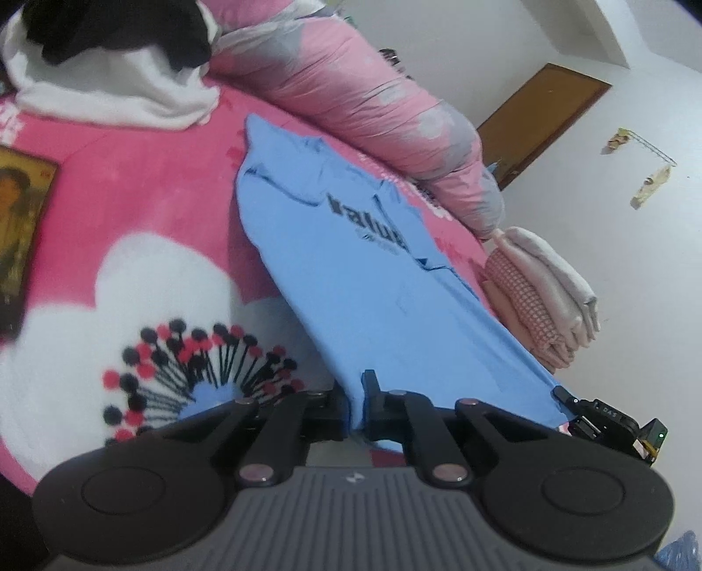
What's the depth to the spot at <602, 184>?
about 1443 mm
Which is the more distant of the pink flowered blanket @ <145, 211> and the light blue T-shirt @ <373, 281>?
the light blue T-shirt
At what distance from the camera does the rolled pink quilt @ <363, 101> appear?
about 653 mm
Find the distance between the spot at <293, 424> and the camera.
about 83 mm
